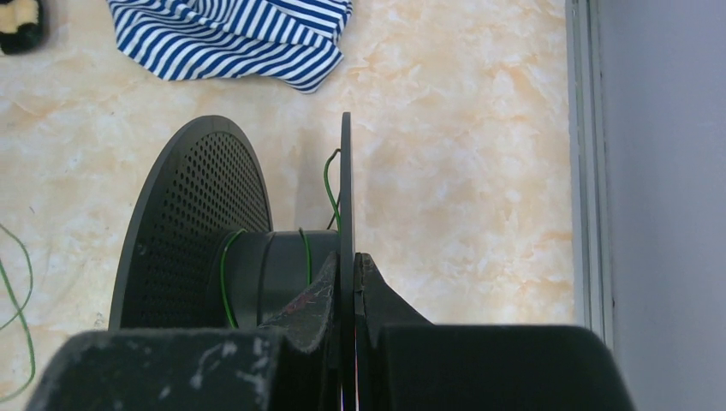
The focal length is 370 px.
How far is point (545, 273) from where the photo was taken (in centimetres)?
37.7

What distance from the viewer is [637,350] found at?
39.9cm

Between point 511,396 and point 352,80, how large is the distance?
1.259 ft

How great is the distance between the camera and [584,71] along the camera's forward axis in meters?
0.43

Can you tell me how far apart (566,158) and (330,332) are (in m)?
0.41

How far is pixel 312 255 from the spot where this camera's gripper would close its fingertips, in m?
0.03

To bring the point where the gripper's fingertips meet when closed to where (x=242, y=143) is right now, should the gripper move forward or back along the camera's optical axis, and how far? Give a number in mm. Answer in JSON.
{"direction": "forward", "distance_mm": 41}

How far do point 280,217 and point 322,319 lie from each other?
0.28 m

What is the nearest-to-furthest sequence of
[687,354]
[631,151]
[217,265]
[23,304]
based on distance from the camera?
[217,265], [23,304], [687,354], [631,151]

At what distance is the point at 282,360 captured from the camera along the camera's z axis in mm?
36

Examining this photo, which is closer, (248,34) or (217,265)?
(217,265)

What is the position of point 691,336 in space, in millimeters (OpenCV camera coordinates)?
(308, 121, 343)

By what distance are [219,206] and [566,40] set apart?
43.6 centimetres

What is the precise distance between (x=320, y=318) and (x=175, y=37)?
34.4 centimetres

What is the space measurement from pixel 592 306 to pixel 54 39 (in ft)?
1.98

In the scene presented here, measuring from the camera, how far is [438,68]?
397 millimetres

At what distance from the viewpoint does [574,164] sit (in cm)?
40.0

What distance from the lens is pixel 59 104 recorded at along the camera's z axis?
0.35 meters

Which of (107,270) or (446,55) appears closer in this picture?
(107,270)

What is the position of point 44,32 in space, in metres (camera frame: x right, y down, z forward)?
(-0.307, -0.170, 0.354)

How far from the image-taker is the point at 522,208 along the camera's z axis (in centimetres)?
38.4

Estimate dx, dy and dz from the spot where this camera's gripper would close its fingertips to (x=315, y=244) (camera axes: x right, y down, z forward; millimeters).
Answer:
(-18, -4, 23)

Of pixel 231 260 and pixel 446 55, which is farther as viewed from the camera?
pixel 446 55

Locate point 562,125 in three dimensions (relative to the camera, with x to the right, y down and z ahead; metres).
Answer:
(0.219, -0.091, 0.404)

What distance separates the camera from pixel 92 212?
0.34m

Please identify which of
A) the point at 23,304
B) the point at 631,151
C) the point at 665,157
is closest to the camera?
the point at 23,304

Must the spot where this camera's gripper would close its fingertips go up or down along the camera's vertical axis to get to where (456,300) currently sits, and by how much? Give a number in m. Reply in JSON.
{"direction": "down", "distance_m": 0.070}
